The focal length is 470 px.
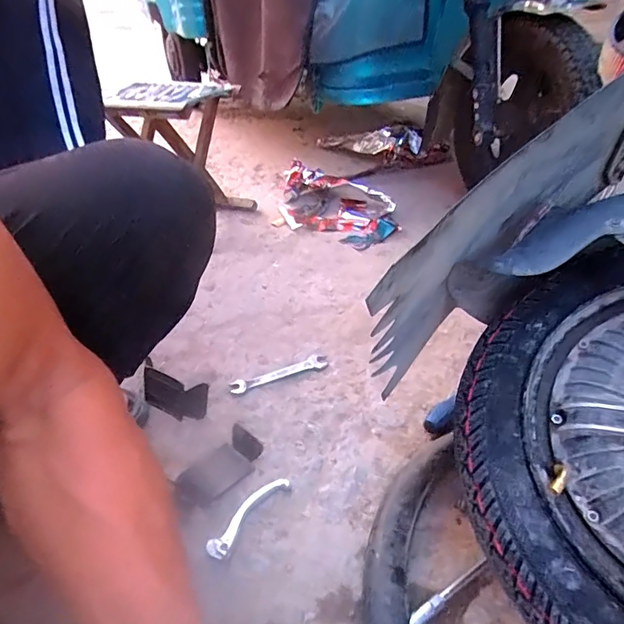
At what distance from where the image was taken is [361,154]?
1.616m

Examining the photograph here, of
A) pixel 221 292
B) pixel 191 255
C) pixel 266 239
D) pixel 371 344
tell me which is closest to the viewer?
pixel 191 255

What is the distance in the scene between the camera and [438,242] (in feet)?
1.121

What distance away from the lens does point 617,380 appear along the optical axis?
0.339m

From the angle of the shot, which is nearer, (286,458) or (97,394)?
(97,394)

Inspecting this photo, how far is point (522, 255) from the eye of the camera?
1.278 feet

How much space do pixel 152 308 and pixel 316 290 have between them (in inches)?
21.26

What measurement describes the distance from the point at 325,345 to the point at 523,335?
431mm

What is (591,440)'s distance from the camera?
325 millimetres

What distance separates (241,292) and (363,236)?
35.1 cm

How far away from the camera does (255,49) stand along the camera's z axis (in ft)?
4.052

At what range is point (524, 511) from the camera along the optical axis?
0.318 metres

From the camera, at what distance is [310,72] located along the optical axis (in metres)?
1.191

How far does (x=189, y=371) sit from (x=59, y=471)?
471 mm

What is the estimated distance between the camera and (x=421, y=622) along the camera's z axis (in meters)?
0.439

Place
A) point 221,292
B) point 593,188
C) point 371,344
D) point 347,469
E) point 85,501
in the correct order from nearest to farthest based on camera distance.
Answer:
point 85,501 → point 593,188 → point 347,469 → point 371,344 → point 221,292

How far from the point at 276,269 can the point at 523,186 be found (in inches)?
25.89

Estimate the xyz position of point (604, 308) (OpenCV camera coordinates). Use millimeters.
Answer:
(241, -3, 383)

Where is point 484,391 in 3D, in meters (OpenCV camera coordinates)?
(0.137, 0.063, 0.371)

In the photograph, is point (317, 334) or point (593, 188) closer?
point (593, 188)

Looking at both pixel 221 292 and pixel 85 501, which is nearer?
pixel 85 501

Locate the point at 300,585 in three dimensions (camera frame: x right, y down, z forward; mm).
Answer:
(-11, 274, 475)

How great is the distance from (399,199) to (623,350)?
1015mm
